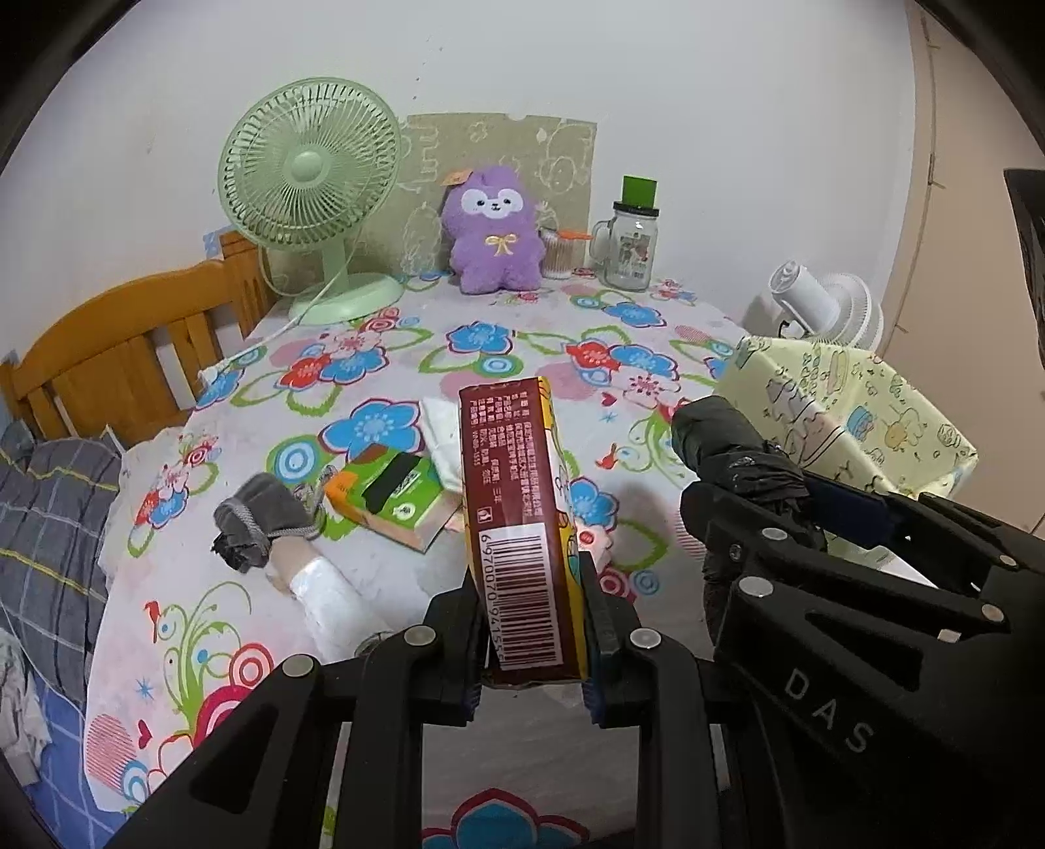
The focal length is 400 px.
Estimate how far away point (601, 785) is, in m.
0.127
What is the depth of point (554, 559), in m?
0.082
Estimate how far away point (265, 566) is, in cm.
19.7
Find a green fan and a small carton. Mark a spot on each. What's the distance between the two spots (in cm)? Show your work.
Green fan: at (310, 160), depth ~ 28.6 cm
Small carton: at (520, 535), depth ~ 8.4 cm
Offset across the image ~ 39.2 cm
Depth offset = 28.6 - 8.4 = 20.2 cm
Distance = sqrt(offset across the image**2 + depth offset**2) = sqrt(39.2**2 + 20.2**2) = 44.1 cm
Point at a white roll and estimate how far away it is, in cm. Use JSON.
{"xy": [339, 620], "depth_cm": 17.4}
